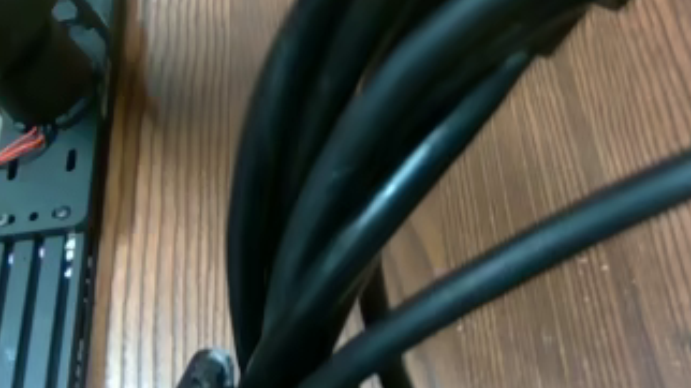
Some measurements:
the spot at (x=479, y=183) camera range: 40.2 cm
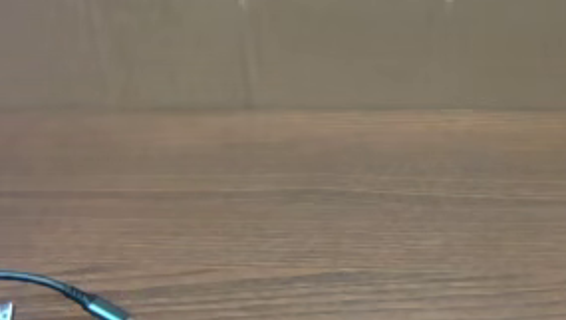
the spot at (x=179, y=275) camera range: 43.3 cm
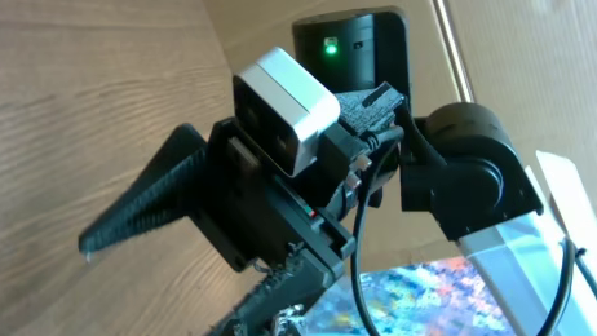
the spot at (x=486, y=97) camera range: 83.5 cm
